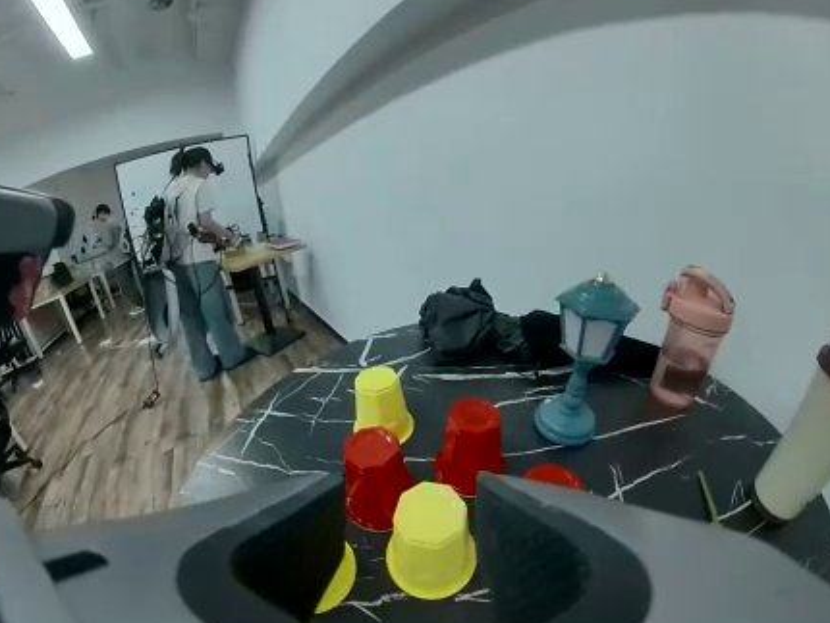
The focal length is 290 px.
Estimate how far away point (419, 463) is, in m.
0.30
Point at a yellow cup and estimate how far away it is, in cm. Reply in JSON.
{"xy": [379, 392], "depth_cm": 30.6}
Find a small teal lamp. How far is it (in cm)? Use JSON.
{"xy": [597, 309], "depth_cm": 23.5}
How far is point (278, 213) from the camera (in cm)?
264.6
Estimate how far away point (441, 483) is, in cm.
28.0
